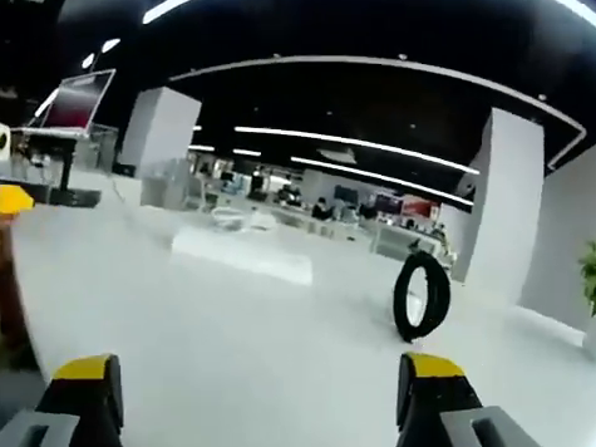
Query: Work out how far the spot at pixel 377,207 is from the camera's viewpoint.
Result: About 5.040 meters
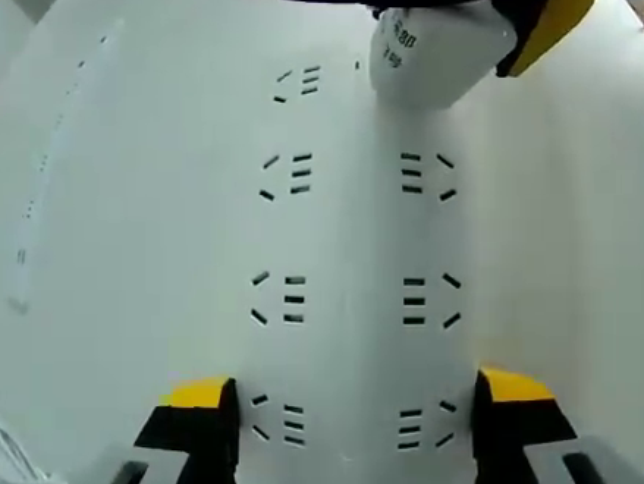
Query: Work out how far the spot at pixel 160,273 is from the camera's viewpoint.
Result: About 0.144 meters
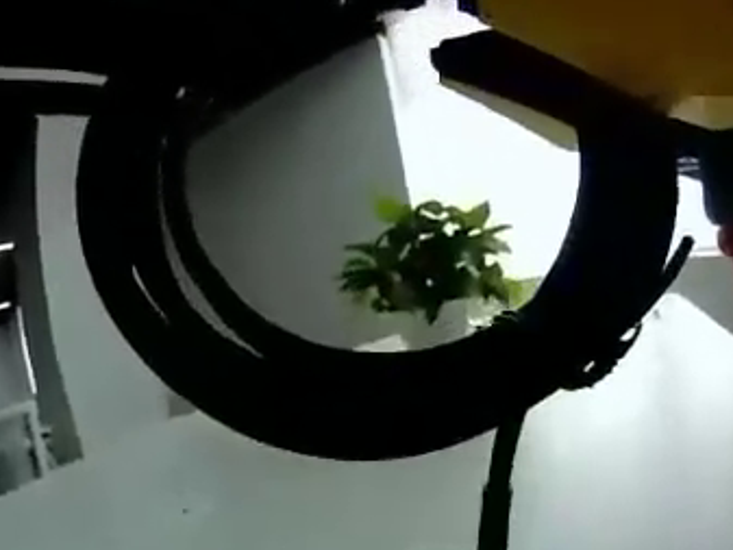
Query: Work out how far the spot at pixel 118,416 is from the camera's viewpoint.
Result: About 2.108 meters
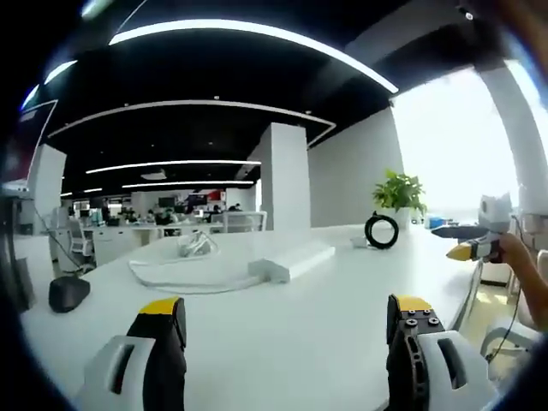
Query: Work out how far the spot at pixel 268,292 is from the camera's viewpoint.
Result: About 0.229 meters
